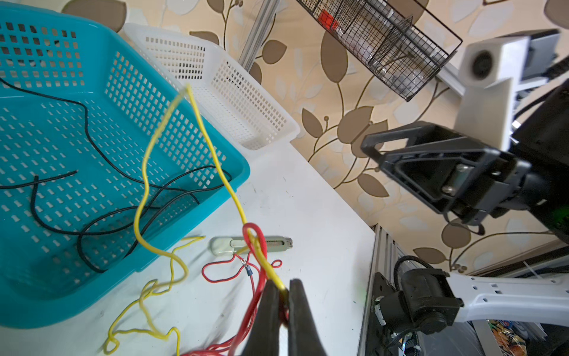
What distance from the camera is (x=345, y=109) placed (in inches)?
25.29

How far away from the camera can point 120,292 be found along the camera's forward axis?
22.6cm

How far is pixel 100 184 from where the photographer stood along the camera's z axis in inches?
10.93

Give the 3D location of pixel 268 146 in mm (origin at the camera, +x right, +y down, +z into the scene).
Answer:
(-32, -56, 390)

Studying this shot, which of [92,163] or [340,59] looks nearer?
[92,163]

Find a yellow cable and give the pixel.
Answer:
(207, 137)

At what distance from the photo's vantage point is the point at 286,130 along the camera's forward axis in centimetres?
54.2

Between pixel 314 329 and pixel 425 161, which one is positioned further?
pixel 425 161

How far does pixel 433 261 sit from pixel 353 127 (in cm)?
49.2

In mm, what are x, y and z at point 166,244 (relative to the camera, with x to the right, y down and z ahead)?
(-111, 59, 187)

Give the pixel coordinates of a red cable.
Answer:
(263, 246)

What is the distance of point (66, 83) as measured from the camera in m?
0.321

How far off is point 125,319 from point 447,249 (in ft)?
2.645

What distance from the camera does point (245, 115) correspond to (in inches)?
22.78

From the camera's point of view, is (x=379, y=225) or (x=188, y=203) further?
(x=379, y=225)

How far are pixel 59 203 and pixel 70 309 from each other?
0.588 ft

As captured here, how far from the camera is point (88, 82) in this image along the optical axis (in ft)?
1.124

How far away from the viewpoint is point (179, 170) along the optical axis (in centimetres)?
35.7

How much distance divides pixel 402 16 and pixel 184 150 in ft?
1.911
